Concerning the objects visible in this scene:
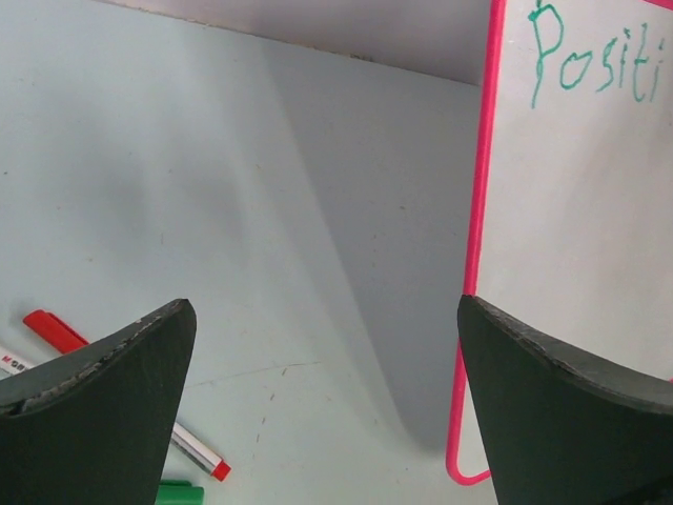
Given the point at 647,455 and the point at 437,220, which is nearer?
the point at 647,455

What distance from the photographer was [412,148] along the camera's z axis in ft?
1.676

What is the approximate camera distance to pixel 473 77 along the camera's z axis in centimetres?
70.6

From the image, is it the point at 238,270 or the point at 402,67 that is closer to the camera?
the point at 238,270

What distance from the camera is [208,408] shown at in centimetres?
27.0

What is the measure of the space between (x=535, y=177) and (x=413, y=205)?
20.4cm

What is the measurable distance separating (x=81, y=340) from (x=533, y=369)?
252 mm

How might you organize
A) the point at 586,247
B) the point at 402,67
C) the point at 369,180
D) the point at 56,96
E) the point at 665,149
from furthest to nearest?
the point at 402,67, the point at 369,180, the point at 56,96, the point at 665,149, the point at 586,247

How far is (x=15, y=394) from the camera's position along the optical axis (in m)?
0.072

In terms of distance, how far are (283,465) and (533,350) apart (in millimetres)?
214

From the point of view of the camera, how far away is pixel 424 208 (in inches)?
18.04

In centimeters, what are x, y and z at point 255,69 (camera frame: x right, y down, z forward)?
(-8.8, -19.7, 48.7)

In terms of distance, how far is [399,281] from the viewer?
15.30 inches

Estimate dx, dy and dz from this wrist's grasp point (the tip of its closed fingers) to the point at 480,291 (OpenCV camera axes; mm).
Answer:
(83, 3, 103)

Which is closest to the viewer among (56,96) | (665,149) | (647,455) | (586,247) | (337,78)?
(647,455)

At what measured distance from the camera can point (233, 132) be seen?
41.6cm

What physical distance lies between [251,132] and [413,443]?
301mm

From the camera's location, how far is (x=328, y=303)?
34.7 centimetres

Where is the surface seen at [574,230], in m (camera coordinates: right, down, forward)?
(0.150, -0.014, 0.285)

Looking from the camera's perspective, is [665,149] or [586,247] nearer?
[586,247]

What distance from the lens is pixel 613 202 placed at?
30.1 cm

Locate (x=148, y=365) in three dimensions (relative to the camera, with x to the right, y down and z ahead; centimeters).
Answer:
(-4.7, 2.8, 11.1)

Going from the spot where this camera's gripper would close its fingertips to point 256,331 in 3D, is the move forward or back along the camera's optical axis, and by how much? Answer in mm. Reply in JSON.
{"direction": "forward", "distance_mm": 162}

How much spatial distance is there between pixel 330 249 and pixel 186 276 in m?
0.120

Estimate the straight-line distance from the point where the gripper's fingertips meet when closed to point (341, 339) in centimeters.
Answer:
19.0

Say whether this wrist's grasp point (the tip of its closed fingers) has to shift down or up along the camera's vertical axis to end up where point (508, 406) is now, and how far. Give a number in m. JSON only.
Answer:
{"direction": "down", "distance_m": 0.018}

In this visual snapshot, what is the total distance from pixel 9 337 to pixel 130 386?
7.97 inches
